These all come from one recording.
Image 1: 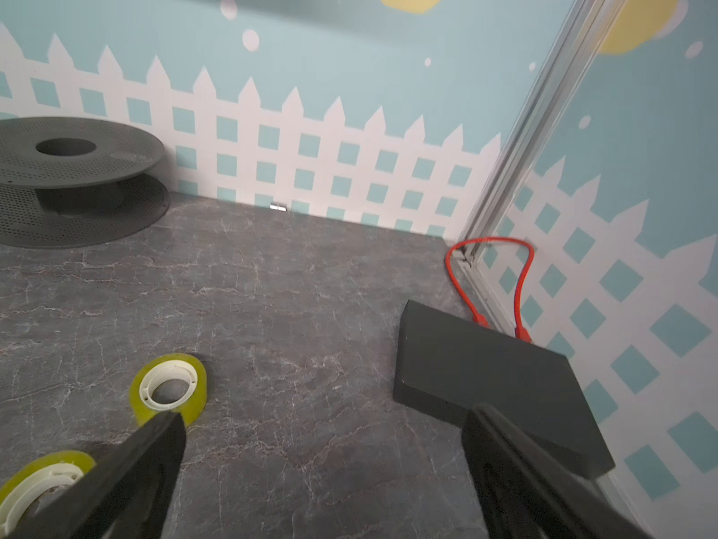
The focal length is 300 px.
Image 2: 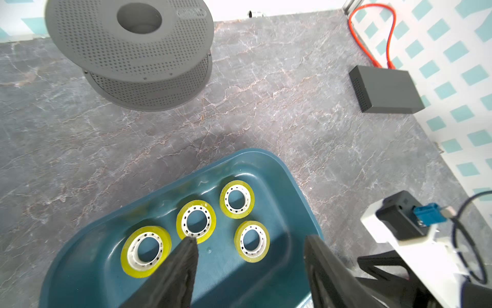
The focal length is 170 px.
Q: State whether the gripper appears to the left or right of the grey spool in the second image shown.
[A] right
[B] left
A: A
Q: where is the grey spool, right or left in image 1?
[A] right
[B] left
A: B
